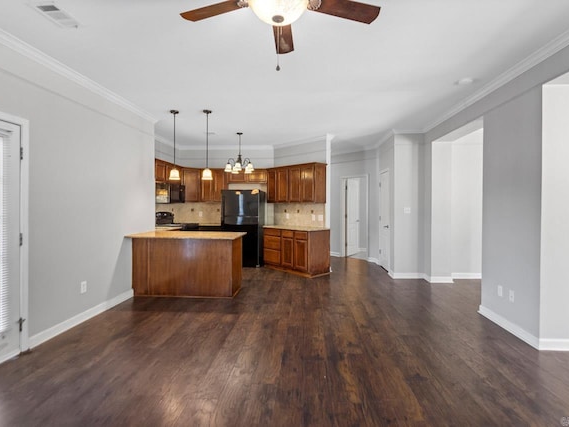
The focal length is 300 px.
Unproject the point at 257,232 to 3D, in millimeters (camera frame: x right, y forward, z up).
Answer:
(-560, 6319, -398)

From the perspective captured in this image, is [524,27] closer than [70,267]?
Yes

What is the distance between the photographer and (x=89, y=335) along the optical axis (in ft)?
10.0

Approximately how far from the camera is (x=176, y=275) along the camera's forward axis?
432cm

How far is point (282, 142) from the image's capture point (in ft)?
21.3

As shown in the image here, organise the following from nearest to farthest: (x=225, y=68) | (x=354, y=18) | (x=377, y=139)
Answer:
(x=354, y=18), (x=225, y=68), (x=377, y=139)

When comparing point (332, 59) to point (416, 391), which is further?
point (332, 59)

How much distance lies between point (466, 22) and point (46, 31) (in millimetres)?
3302

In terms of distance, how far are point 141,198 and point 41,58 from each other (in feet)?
6.94

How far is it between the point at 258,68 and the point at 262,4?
187 centimetres

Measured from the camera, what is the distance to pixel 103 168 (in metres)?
3.72

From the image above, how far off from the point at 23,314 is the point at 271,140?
4.82m

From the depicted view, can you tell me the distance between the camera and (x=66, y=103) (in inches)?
125

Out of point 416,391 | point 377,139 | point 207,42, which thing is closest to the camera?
point 416,391

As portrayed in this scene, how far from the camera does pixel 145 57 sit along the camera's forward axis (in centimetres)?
287

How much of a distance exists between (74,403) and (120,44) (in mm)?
2775

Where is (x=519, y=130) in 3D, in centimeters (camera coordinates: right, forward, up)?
(235, 296, 83)

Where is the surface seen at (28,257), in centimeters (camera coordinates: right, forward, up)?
(-231, 278, -40)

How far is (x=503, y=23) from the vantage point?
7.38 ft

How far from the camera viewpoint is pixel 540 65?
2.69 m

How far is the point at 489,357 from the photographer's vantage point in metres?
2.55

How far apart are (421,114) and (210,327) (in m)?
4.14
